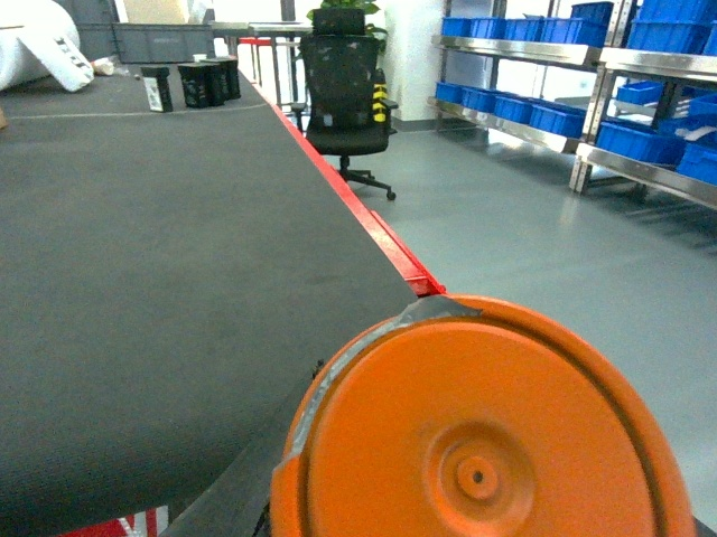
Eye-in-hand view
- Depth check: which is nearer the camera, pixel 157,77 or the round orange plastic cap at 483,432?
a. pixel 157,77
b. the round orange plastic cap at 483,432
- b.
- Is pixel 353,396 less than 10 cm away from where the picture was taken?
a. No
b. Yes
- b.
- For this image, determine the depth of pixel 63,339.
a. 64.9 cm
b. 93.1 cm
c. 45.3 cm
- c.
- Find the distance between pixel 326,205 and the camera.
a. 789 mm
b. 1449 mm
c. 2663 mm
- a.
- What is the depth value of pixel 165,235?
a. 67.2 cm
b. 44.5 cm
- a.
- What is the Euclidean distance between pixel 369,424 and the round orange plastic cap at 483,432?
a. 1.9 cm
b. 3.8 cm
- a.
